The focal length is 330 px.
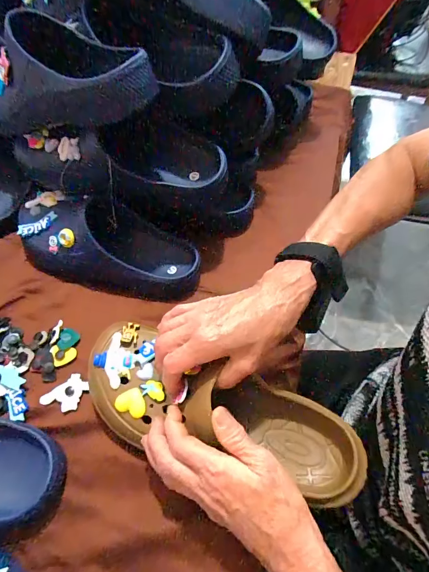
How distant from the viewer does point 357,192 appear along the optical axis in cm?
33.8

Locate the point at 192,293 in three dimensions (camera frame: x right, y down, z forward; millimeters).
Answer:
(-31, 10, 466)

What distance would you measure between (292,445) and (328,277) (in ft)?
0.59

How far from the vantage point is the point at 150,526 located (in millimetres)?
316

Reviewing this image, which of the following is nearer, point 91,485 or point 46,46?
point 91,485

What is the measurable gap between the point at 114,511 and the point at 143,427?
3.40 inches

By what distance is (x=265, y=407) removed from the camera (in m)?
0.36

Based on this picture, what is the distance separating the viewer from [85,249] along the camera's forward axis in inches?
17.36

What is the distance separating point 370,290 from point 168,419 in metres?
1.09

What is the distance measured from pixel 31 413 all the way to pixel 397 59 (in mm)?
1506

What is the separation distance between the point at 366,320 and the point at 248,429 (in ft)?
3.08

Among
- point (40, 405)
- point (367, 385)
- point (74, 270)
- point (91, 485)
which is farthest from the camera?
point (74, 270)

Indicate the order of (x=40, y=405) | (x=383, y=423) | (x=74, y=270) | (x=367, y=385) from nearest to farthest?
1. (x=383, y=423)
2. (x=40, y=405)
3. (x=367, y=385)
4. (x=74, y=270)

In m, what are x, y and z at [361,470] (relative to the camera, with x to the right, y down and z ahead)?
(0.138, 0.173, 0.308)

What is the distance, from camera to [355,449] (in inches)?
12.54

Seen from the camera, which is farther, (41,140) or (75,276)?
(75,276)

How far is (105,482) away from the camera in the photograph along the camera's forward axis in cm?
33.6

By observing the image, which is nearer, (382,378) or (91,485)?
(91,485)

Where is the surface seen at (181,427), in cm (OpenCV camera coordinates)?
(-2.8, 12.2, 28.2)

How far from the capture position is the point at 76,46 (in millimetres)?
378

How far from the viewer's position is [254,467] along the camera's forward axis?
0.852ft

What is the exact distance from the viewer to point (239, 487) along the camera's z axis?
0.825 ft

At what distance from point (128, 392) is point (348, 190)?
1.005ft
